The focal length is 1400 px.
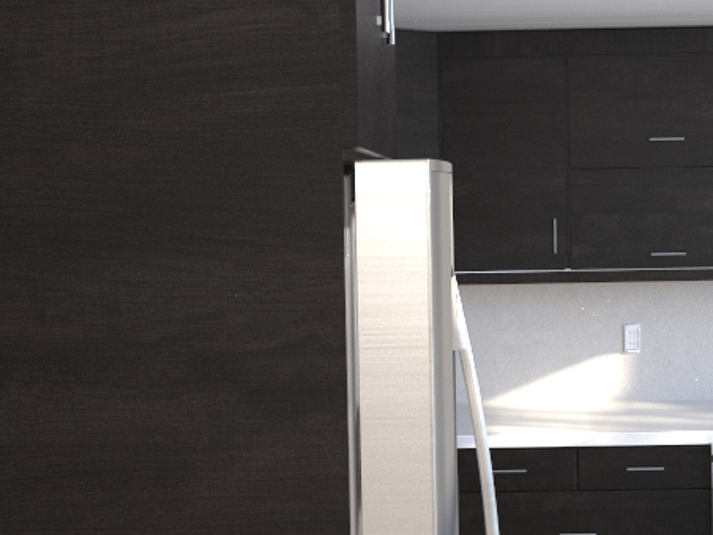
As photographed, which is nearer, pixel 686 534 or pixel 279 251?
pixel 279 251

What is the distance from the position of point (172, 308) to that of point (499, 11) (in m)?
3.47

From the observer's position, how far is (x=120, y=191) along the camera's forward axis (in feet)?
3.71

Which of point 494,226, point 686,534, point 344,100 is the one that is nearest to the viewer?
point 344,100

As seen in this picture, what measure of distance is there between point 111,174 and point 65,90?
0.25ft

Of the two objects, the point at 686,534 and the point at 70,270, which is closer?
the point at 70,270

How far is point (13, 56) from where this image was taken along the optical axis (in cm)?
113

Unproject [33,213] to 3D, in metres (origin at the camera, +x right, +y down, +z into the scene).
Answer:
(-0.26, -0.04, 1.14)

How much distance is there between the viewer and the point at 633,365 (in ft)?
17.5

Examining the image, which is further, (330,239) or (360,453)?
(360,453)

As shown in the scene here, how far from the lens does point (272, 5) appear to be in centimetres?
112

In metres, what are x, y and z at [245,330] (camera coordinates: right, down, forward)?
(-0.09, 0.05, 1.13)

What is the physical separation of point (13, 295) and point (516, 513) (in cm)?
377

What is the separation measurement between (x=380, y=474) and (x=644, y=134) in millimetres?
3998

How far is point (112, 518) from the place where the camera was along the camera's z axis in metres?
1.15

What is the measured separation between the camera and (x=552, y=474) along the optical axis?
4.72m

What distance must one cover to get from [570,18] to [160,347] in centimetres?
372

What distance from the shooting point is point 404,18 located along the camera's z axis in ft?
15.0

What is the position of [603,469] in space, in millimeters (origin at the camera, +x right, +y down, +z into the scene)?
(835, 682, 4710)

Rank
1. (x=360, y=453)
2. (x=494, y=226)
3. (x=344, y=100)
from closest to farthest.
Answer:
(x=344, y=100) < (x=360, y=453) < (x=494, y=226)

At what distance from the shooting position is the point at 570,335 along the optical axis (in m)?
5.35

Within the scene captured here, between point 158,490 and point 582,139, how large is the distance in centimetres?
400

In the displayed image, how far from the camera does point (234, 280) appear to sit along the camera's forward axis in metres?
1.13
